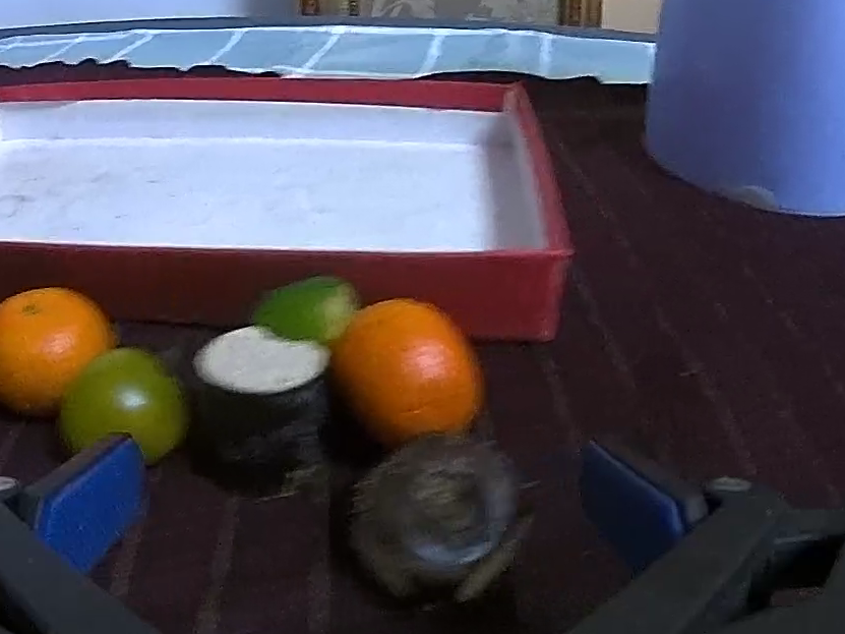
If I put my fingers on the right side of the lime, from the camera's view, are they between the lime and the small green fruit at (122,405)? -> no
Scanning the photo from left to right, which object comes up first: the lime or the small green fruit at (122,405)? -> the small green fruit
